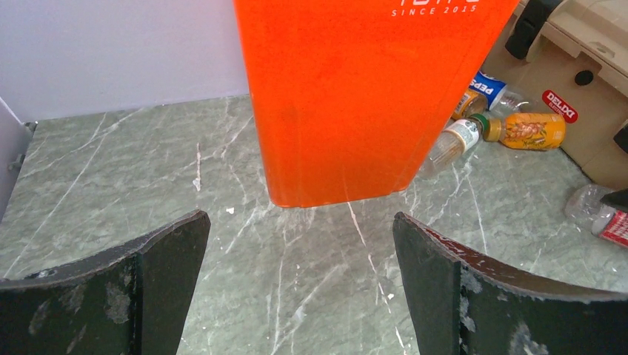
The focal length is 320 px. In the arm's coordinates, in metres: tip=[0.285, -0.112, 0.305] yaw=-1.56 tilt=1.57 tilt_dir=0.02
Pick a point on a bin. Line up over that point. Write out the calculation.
Bin: pixel (363, 66)
Going straight down, the gripper lands at: (292, 349)
Gap right in the picture: about 0.052 m
Gap up in the picture: about 0.186 m
Picture right, in the arm's axes = (cos(yaw), sin(yaw)) = (cos(-1.56), sin(-1.56)) = (0.011, -1.000)
Picture up, in the arm's axes = (-sin(yaw), cos(yaw)) = (1.000, 0.011)
Move = gap right * picture right + gap up * picture up = 0.052 * (0.011, -1.000) + 0.186 * (1.000, 0.011) = (0.187, -0.050) m
Target = tip + move = (0.285, -0.112) + (0.187, -0.050) = (0.472, -0.162) m
Distance to move = sqrt(0.187^2 + (-0.050)^2) = 0.194 m
Already lined up (within 0.02 m)? 0.194 >= 0.02, so no
